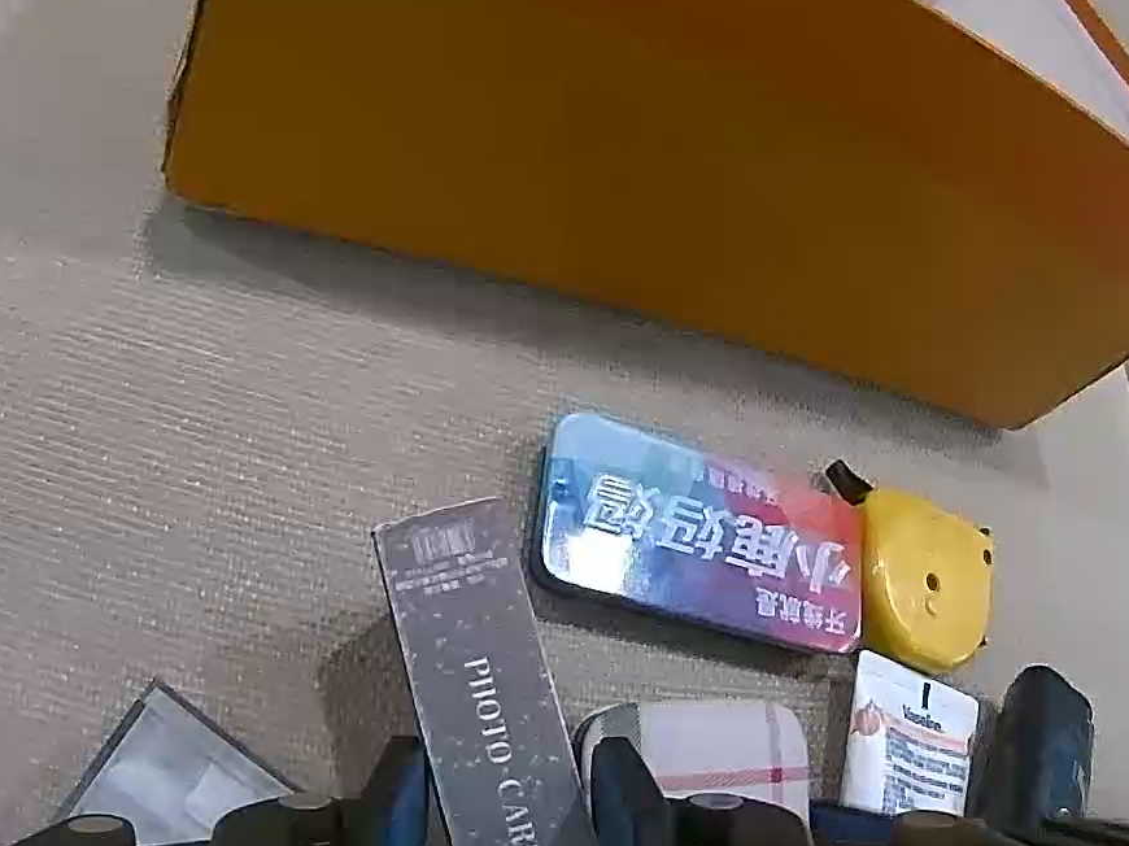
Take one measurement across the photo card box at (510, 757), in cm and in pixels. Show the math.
Actual size ≈ 1.9 cm
Edges: (434, 778), (569, 741)
Size in the image = √((569 − 434)² + (778 − 741)²) = 140 px
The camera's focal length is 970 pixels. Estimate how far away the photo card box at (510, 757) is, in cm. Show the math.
Distance = focal length × actual size / size in the image = 970 × 1.9 / 140 = 13.2 cm
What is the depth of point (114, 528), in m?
0.165
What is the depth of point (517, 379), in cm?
21.4
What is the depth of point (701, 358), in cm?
24.1
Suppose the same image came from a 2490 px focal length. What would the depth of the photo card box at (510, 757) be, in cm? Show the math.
Distance = focal length × actual size / size in the image = 2490 × 1.9 / 140 = 33.8 cm
